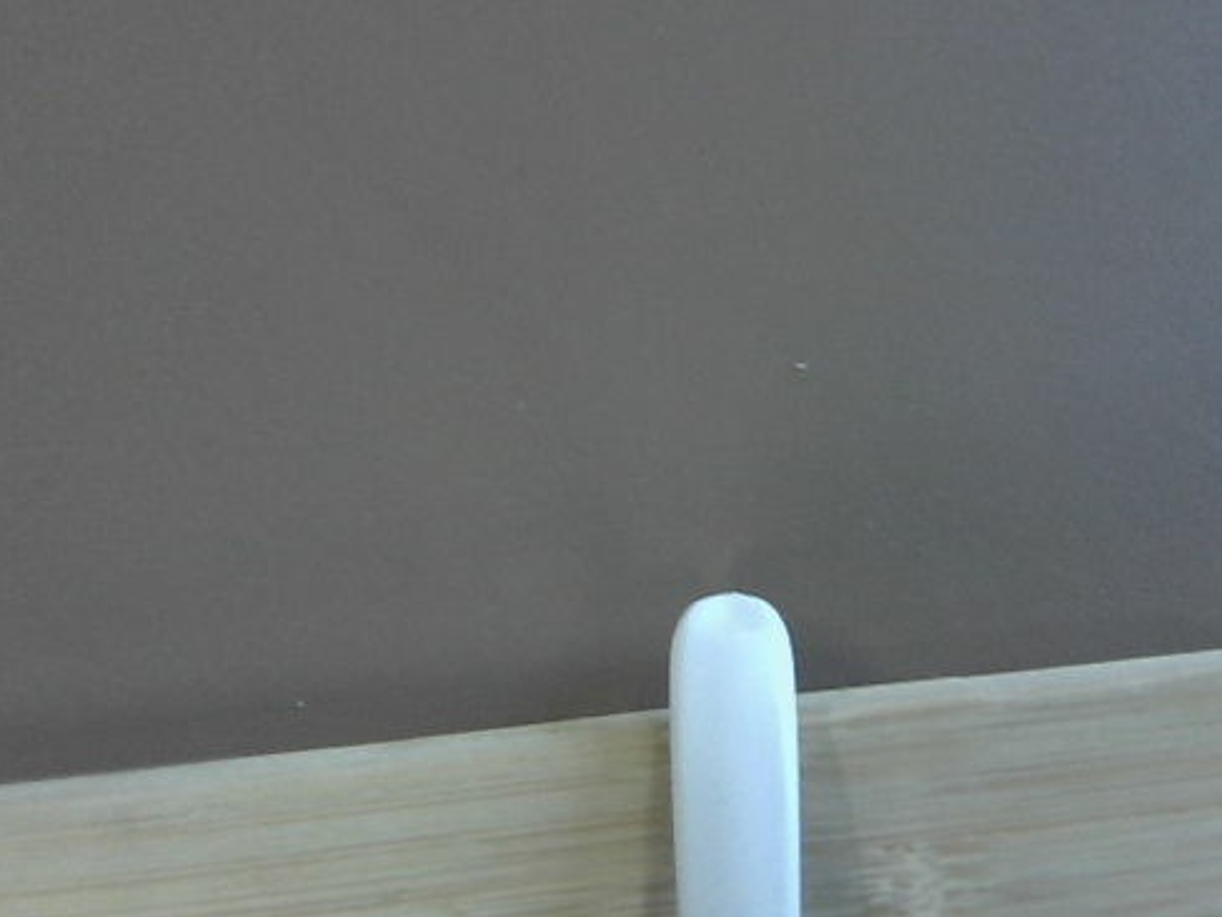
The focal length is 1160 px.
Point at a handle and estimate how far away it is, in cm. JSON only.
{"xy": [734, 782], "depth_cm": 15.1}
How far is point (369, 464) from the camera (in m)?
0.183
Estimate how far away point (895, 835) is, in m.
0.163
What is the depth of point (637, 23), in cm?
19.4
